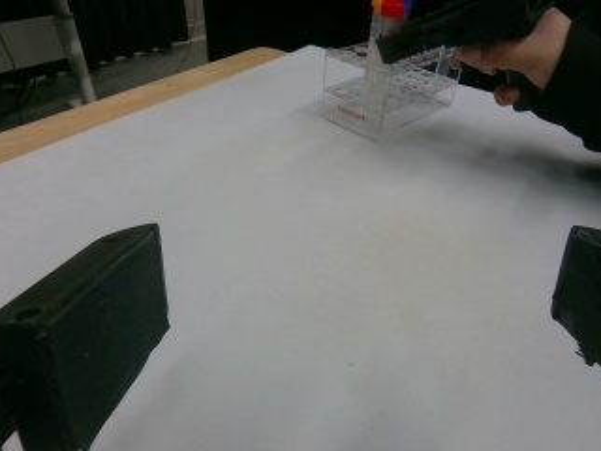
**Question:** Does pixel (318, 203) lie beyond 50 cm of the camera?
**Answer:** No.

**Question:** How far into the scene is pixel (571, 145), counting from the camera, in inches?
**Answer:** 17.1 in.

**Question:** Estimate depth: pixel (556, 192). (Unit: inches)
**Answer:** 14.2 in.

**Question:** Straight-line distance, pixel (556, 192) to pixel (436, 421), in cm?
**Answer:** 26.6 cm.

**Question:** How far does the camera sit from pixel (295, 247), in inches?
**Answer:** 11.4 in.

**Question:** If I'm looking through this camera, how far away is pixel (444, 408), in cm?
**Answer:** 20.1 cm.

